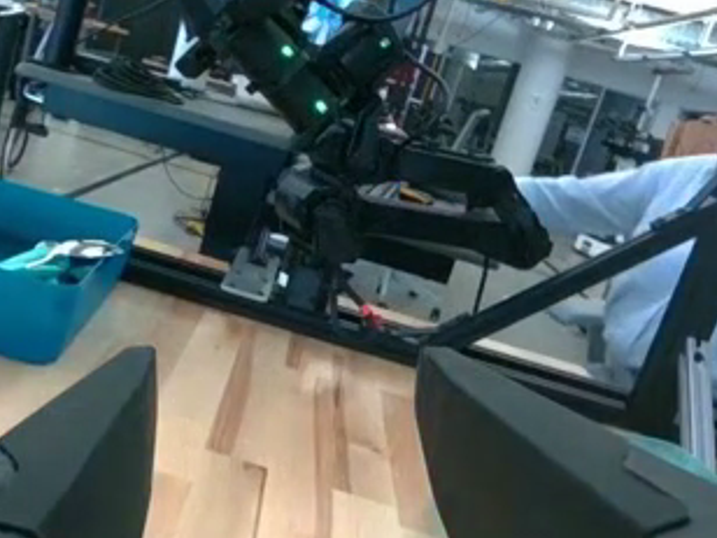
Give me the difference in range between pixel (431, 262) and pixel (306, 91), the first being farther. roughly 19.0 inches
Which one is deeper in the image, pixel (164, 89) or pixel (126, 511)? pixel (164, 89)
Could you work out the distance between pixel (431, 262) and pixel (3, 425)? roughly 32.2 inches
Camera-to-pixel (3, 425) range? roughly 17.2 inches
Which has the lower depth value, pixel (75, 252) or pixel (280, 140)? pixel (75, 252)
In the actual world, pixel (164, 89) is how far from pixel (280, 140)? roughly 9.4 inches
